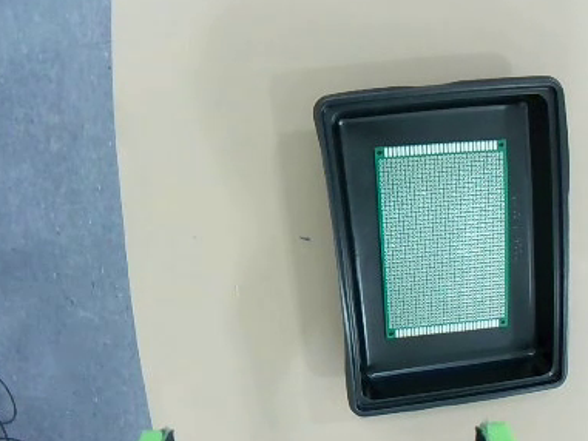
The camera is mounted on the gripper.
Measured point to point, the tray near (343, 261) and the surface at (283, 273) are 2.0 inches apart.
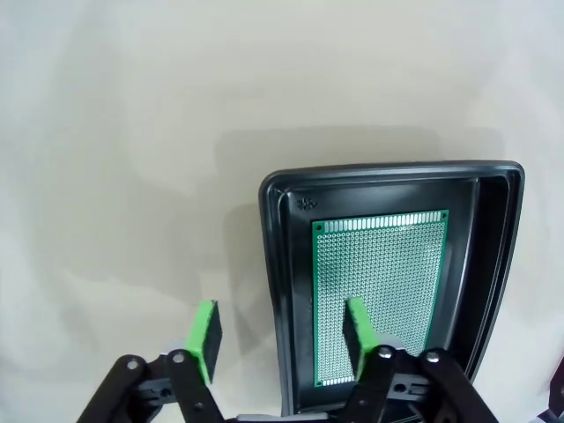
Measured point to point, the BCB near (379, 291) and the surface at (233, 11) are 6.6 inches apart.
